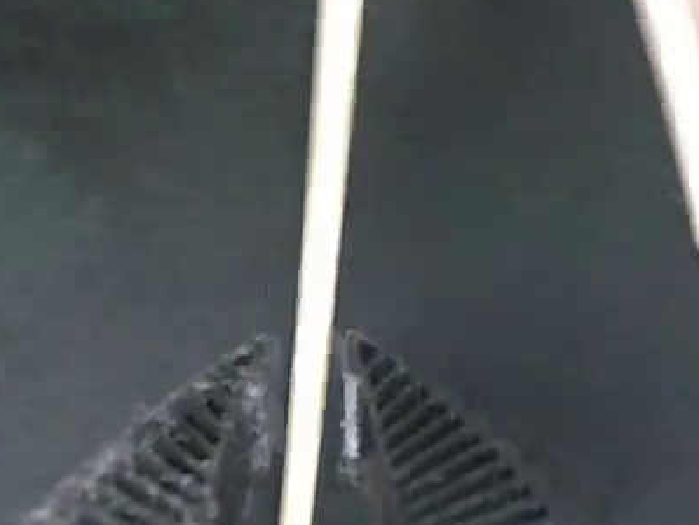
**Question:** What depth would a depth sensor at the camera report for pixel [520, 159]? A rough figure will do.
**Answer:** about 7 inches

**Question:** Need depth of the black desk at [7, 115] from the camera. A rough figure will do.
**Answer:** about 6 inches

**Question:** What distance separates pixel [542, 157] from the camera? A rough figure will do.
**Answer:** about 7 inches

**Question:** Estimate the distance from the camera to pixel [651, 265]. A rough figure will do.
**Answer:** about 8 inches

